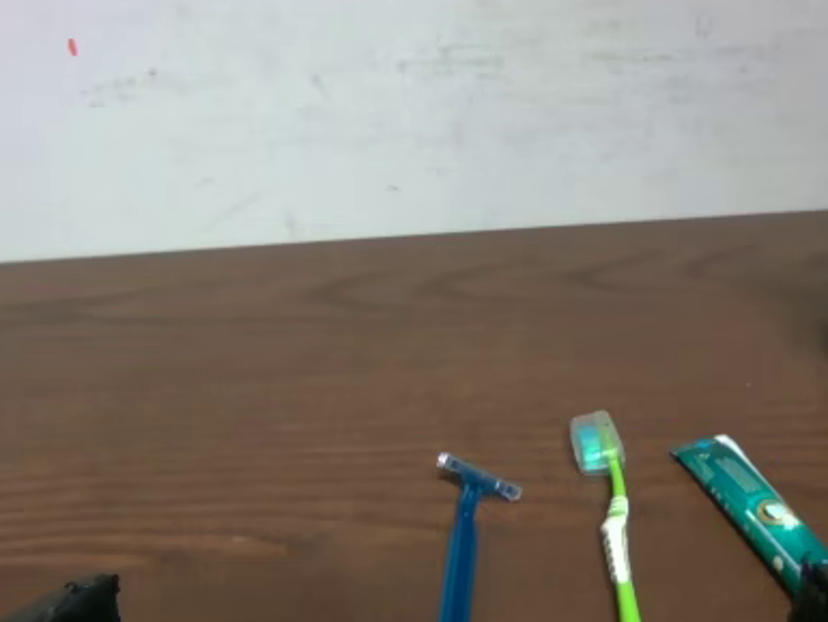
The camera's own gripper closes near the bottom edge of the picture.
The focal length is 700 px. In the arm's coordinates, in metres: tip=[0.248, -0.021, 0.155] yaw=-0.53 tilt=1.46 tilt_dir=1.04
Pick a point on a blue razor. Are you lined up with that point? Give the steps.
Blue razor: at (482, 485)
Going straight down, the gripper lands: below the image
Gap right in the image ~ 0.021 m
Gap up in the image ~ 0.199 m
Image right, in the arm's axes = (cos(yaw), sin(yaw)) = (cos(-0.53), sin(-0.53)) = (0.863, -0.506)
Image up, in the arm's axes = (-sin(yaw), cos(yaw)) = (0.506, 0.863)
Move = gap right * image right + gap up * image up = 0.021 * (0.863, -0.506) + 0.199 * (0.506, 0.863) = (0.119, 0.161) m
Goal = tip + move = (0.248, -0.021) + (0.119, 0.161) = (0.367, 0.140) m
Distance to move = sqrt(0.119**2 + 0.161**2) = 0.200 m
Lined up (within 0.02 m)? 0.200 >= 0.02, so no
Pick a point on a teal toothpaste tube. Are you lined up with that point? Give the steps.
Teal toothpaste tube: at (783, 541)
Going straight down, the gripper lands: below the image
Gap right in the image ~ 0.147 m
Gap up in the image ~ 0.148 m
Image right, in the arm's axes = (cos(yaw), sin(yaw)) = (cos(-0.53), sin(-0.53)) = (0.863, -0.506)
Image up, in the arm's axes = (-sin(yaw), cos(yaw)) = (0.506, 0.863)
Move = gap right * image right + gap up * image up = 0.147 * (0.863, -0.506) + 0.148 * (0.506, 0.863) = (0.202, 0.053) m
Goal = tip + move = (0.248, -0.021) + (0.202, 0.053) = (0.450, 0.032) m
Distance to move = sqrt(0.202**2 + 0.053**2) = 0.209 m
Lined up (within 0.02 m)? 0.209 >= 0.02, so no
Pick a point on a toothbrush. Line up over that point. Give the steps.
Toothbrush: at (596, 444)
Going straight down, the gripper lands: below the image
Gap right in the image ~ 0.080 m
Gap up in the image ~ 0.219 m
Image right, in the arm's axes = (cos(yaw), sin(yaw)) = (cos(-0.53), sin(-0.53)) = (0.863, -0.506)
Image up, in the arm's axes = (-sin(yaw), cos(yaw)) = (0.506, 0.863)
Move = gap right * image right + gap up * image up = 0.080 * (0.863, -0.506) + 0.219 * (0.506, 0.863) = (0.180, 0.149) m
Goal = tip + move = (0.248, -0.021) + (0.180, 0.149) = (0.428, 0.128) m
Distance to move = sqrt(0.180**2 + 0.149**2) = 0.234 m
Lined up to begin with (within 0.02 m)? 0.234 >= 0.02, so no
